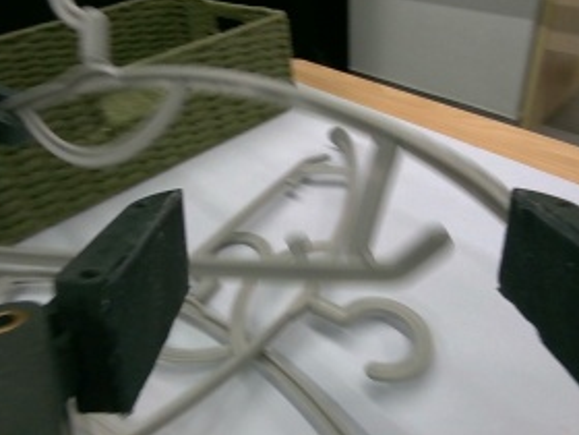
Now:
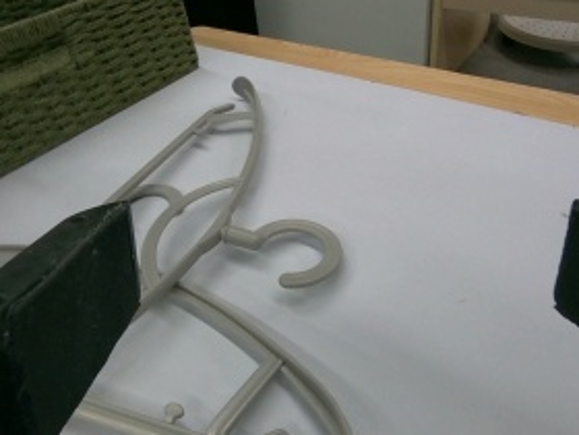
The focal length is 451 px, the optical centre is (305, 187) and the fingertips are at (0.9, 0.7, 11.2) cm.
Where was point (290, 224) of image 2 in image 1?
[380, 304]
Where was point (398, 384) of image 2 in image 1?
out of view
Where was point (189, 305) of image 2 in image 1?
[271, 376]
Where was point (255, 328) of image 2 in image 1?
[336, 418]
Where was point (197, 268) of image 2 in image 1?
[283, 337]
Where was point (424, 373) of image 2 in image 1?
out of view
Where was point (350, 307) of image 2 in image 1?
[436, 412]
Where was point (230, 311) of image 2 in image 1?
[310, 390]
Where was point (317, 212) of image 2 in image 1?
[409, 295]
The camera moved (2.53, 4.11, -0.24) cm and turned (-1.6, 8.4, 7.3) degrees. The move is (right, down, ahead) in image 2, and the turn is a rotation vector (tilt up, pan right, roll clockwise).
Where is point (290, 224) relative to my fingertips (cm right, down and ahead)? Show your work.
In image 1: (380, 304)
Lens distortion: small
With the camera's turn undone = (380, 304) rotated by (1.6, -8.4, -7.3) degrees = (326, 283)
Parallax in y = 283 - 224 = 59 px
Pixels from centre = 283 - 187 = 96 px
Depth = (focal length * move down - pixels from centre * move ahead) / parallax = (451 * 4.11 - 96 * (-0.24)) / 59 = (1853.61 - (-23.04)) / 59 = 1876.65 / 59 = 31.8 cm
Right of the camera = (x - centre x) * depth / focal length = (290 - 305) * 31.8 / 451 = -1.1 cm
Down from the camera = (y - centre y) * depth / focal length = (224 - 187) * 31.8 / 451 = 2.6 cm
Offset = (right, down, depth) - fingertips = (-1.1, 2.6, 31.8) - (0.9, 0.7, 11.2) = (-2.0, 1.9, 20.6) cm
Would the fingertips close on that exact spot? no
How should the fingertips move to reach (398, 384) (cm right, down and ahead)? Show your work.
In image 1: out of view, so can't triangulate
Depth by eye: about 23.2 cm
Right of the camera = (x - centre x) * depth / focal length = (398 - 305) * 23.2 / 451 = 4.8 cm
Down from the camera = (y - centre y) * depth / focal length = (384 - 187) * 23.2 / 451 = 10.1 cm
Offset = (right, down, depth) - fingertips = (4.8, 10.1, 23.2) - (0.9, 0.7, 11.2) = (3.9, 9.4, 12.0) cm
Would the fingertips close on that exact spot? no
